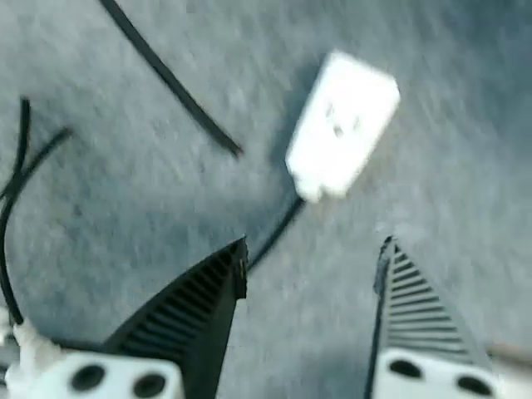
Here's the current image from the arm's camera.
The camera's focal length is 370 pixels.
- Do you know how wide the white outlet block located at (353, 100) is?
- ~3.8 cm
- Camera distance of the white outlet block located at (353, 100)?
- ~17.1 cm
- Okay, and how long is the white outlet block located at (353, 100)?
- ~7.2 cm
